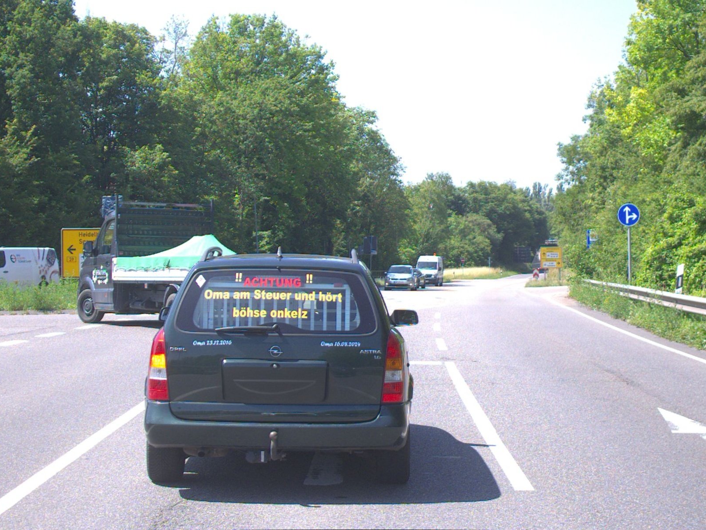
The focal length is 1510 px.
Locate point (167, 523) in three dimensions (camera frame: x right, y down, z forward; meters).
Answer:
(-1.02, 1.40, 8.30)

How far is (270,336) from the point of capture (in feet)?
28.8

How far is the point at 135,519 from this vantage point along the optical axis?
8402 millimetres

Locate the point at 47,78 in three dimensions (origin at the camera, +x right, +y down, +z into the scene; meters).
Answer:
(-12.54, -7.61, 62.16)

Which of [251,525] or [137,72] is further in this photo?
[137,72]

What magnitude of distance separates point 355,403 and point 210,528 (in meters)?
1.17

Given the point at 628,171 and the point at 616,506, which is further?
the point at 628,171

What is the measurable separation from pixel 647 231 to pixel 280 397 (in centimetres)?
3992

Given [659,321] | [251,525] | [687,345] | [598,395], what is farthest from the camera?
[659,321]

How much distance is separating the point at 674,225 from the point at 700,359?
19.6 metres

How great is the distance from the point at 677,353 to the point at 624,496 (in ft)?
44.0

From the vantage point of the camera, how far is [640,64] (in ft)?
197

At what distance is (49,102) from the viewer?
62.5 meters

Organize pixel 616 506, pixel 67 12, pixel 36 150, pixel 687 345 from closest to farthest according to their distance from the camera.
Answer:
pixel 616 506, pixel 687 345, pixel 36 150, pixel 67 12

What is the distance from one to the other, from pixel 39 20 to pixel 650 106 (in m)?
26.0

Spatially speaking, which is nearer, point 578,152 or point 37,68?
point 37,68

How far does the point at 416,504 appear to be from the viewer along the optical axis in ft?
29.5

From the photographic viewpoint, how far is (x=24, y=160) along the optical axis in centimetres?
5951

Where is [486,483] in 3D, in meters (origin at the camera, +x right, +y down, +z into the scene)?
(0.86, 1.40, 9.75)

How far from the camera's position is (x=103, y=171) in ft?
229

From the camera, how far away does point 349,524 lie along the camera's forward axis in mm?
8305

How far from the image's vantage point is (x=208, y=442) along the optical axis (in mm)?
8687

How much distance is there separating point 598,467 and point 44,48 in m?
55.9
